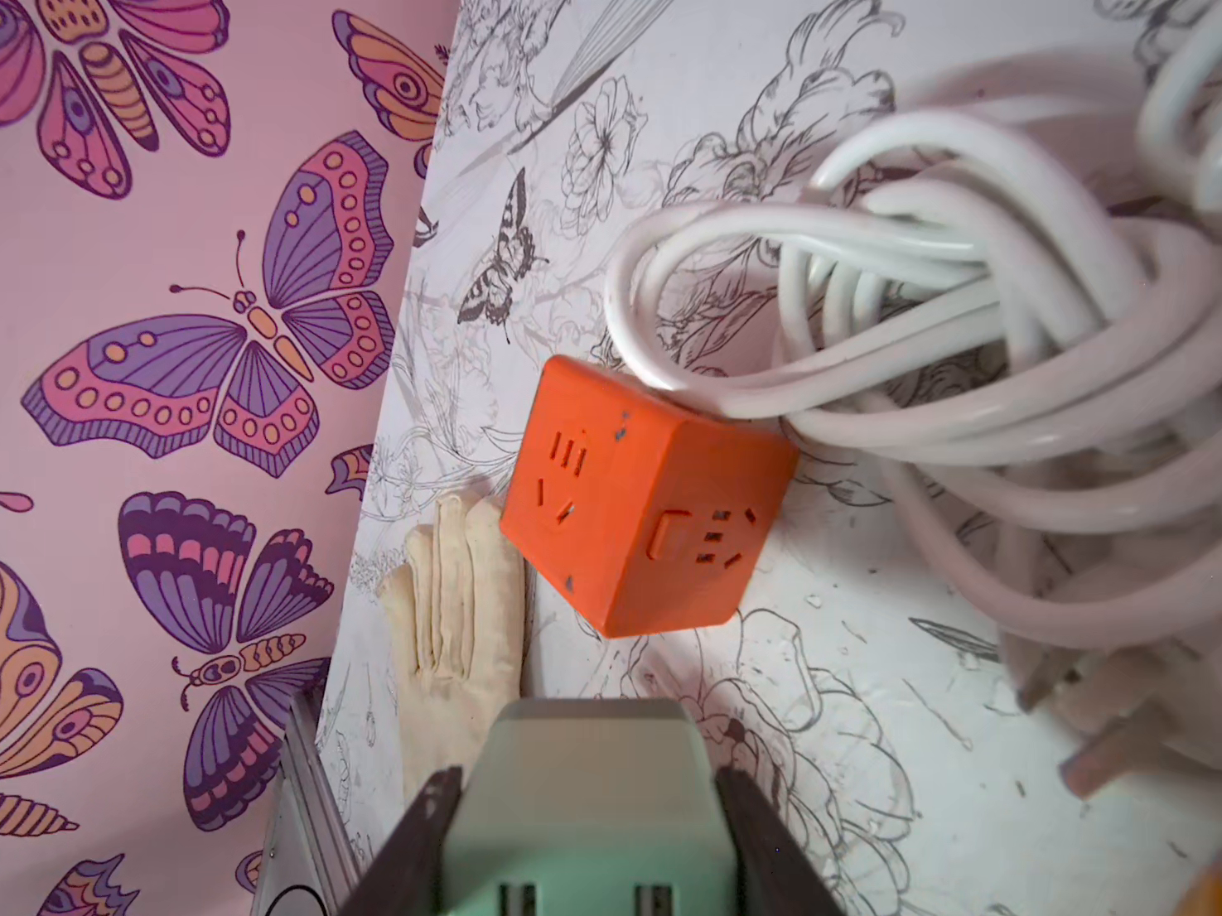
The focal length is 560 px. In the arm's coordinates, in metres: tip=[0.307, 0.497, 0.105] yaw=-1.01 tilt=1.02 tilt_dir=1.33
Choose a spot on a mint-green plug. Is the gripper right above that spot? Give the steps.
Mint-green plug: pixel (586, 775)
Going straight down, the gripper lands at: (843, 729)
Gap right in the image ≈ 0.010 m (measured parallel to the ground, though from here the point appears left of the landing spot)
Gap up in the image ≈ 0.008 m (measured parallel to the ground, though from here the point appears below the landing spot)
Image right, in the arm's axes = (cos(yaw), sin(yaw)) = (cos(-1.01), sin(-1.01)) = (0.532, -0.847)
Image up, in the arm's axes = (-sin(yaw), cos(yaw)) = (0.847, 0.532)
Move = gap right · image right + gap up · image up = 0.010 · (0.532, -0.847) + 0.008 · (0.847, 0.532) = (0.012, -0.004) m
Target = tip + move = (0.307, 0.497) + (0.012, -0.004) = (0.319, 0.493) m
Length of the move = √(0.012² + (-0.004)²) = 0.013 m
Lined up (within 0.02 m)? 0.013 < 0.02, so yes
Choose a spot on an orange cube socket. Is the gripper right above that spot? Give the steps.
Orange cube socket: pixel (633, 498)
Going straight down, the gripper lands at: (843, 729)
Gap right in the image ≈ -0.019 m
Gap up in the image ≈ 0.056 m
Image right, in the arm's axes = (cos(yaw), sin(yaw)) = (cos(-1.01), sin(-1.01)) = (0.532, -0.847)
Image up, in the arm's axes = (-sin(yaw), cos(yaw)) = (0.847, 0.532)
Move = gap right · image right + gap up · image up = -0.019 · (0.532, -0.847) + 0.056 · (0.847, 0.532) = (0.037, 0.046) m
Target = tip + move = (0.307, 0.497) + (0.037, 0.046) = (0.344, 0.543) m
Length of the move = √(0.037² + 0.046²) = 0.059 m
Lined up (within 0.02 m)? 0.059 ≥ 0.02, so no
